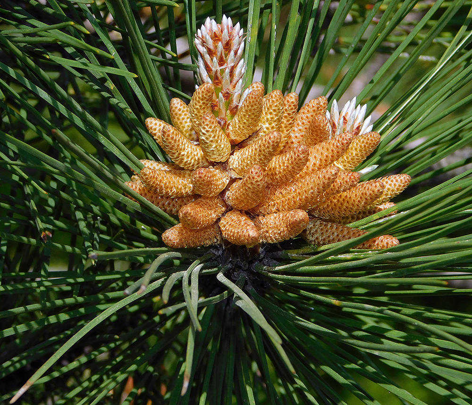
depth at the yellow pollen cone at 343,233:
15.4 centimetres.
the point at 226,334 camera depth:
17.6 centimetres.
depth reading for the point at 221,326:
17.7 centimetres.
